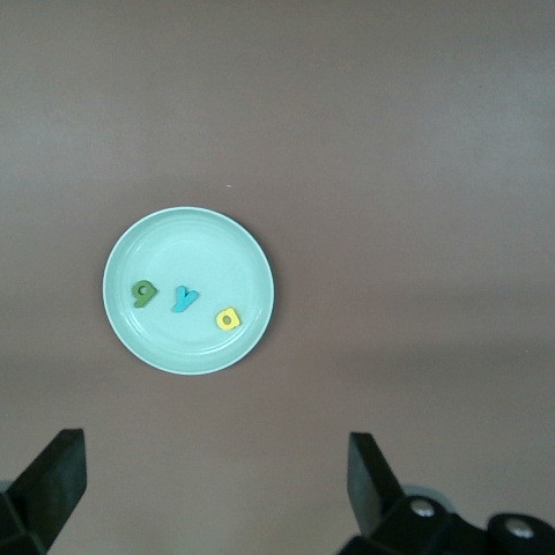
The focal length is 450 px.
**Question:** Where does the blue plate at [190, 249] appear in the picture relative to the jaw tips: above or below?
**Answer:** The blue plate at [190, 249] appears above the jaw tips in the picture.

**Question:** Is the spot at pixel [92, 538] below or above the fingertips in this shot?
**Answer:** In the shot, the spot at pixel [92, 538] is below the fingertips.

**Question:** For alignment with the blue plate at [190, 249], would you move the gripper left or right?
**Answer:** Left, judging by the image.

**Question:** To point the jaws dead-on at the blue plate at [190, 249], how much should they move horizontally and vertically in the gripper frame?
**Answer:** Move the gripper 0.056 metres to the left and 0.053 metres up.

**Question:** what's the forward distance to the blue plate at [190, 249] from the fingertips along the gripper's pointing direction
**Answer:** 0.371 metres ahead.

